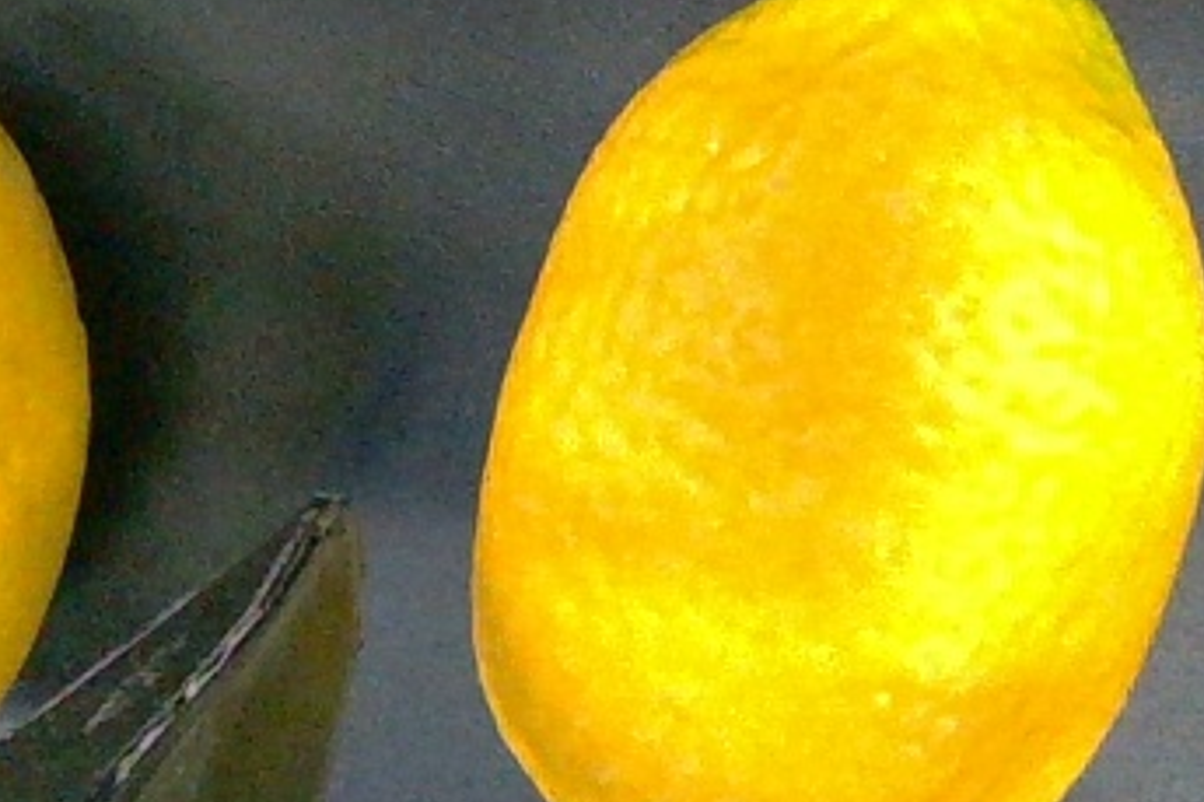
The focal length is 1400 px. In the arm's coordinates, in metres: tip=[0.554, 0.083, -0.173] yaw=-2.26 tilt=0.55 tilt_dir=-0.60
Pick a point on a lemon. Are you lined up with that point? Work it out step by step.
Lemon: at (845, 439)
Going straight down, the gripper lands at: (911, 552)
Error right in the image ≈ -0.005 m
Error up in the image ≈ 0.009 m
Image right, in the arm's axes = (cos(yaw), sin(yaw)) = (cos(-2.26), sin(-2.26)) = (-0.636, -0.772)
Image up, in the arm's axes = (-sin(yaw), cos(yaw)) = (0.772, -0.636)
Move = error right × image right + error up × image up = -0.005 × (-0.636, -0.772) + 0.009 × (0.772, -0.636) = (0.010, -0.002) m
Goal = tip + move = (0.554, 0.083) + (0.010, -0.002) = (0.564, 0.081) m
Distance to move = √(0.010² + (-0.002)²) = 0.010 m
Lined up (within 0.02 m)? 0.010 < 0.02, so yes
